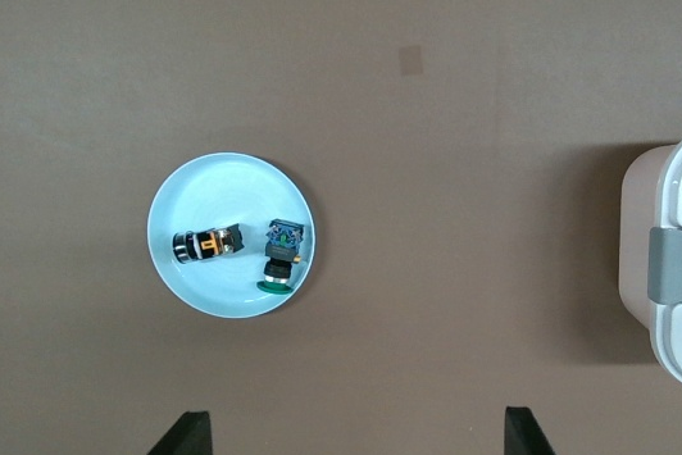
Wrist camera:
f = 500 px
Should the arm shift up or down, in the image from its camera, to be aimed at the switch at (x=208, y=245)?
up

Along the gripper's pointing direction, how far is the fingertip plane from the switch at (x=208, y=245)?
roughly 364 millimeters

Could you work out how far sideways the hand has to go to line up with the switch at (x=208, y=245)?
186 millimeters to the left

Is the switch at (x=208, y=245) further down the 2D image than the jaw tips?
no

